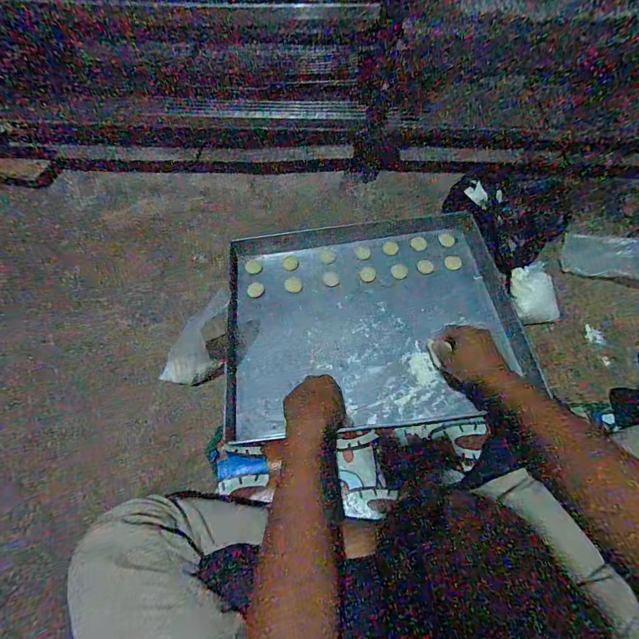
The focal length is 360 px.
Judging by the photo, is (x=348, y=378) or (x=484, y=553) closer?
(x=484, y=553)

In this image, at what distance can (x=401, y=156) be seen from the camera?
2.663 ft

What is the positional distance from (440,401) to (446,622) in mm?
307

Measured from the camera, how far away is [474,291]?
70.1cm

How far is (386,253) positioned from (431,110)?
0.310m

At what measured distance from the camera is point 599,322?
67.9cm

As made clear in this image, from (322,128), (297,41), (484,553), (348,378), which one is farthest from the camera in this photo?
(322,128)

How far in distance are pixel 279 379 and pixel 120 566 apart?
0.333 meters

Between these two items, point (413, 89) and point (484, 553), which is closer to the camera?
point (484, 553)

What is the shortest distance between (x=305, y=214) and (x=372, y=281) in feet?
0.838

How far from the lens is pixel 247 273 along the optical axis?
0.750 meters

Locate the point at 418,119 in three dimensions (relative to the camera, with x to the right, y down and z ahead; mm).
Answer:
(211, -426, 769)

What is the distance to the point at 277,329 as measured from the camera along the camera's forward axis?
27.38 inches

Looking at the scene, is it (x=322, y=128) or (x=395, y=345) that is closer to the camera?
(x=395, y=345)

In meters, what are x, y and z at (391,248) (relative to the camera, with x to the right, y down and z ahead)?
(0.152, -0.150, 0.762)

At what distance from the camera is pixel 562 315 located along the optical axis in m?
0.700

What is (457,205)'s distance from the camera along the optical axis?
773 mm

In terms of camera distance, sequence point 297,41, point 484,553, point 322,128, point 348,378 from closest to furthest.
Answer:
point 484,553 < point 348,378 < point 297,41 < point 322,128

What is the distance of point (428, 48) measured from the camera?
2.298ft

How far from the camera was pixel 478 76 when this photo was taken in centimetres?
69.2

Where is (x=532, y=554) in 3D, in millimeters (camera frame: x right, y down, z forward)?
(221, 244, 375)

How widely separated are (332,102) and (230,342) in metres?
0.572

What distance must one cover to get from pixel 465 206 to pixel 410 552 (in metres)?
0.651
